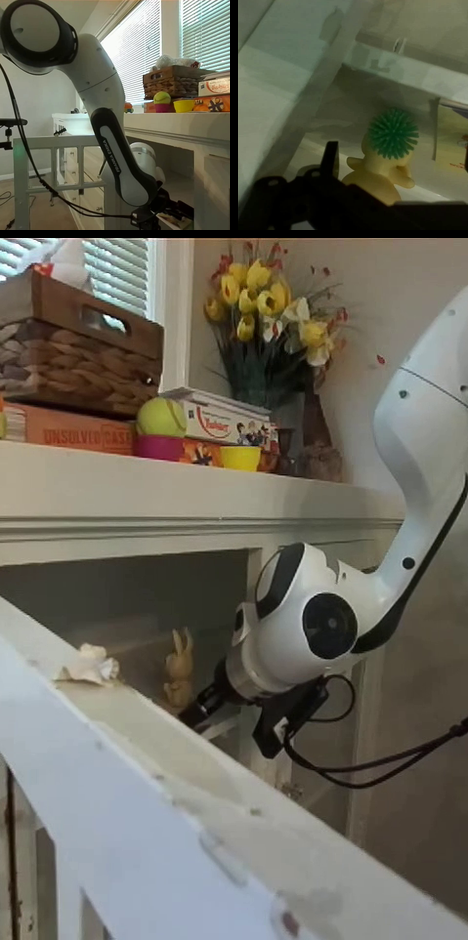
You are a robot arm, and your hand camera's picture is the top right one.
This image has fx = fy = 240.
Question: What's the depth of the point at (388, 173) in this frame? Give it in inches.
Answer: 8.5in.

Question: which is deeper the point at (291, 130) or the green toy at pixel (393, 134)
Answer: The green toy at pixel (393, 134).

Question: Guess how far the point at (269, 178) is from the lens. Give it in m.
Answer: 0.108m.

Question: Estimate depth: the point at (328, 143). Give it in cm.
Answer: 15.1cm.

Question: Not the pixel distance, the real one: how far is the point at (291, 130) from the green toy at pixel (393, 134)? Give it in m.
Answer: 0.088m.

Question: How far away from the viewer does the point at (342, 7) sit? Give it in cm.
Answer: 13.4cm.

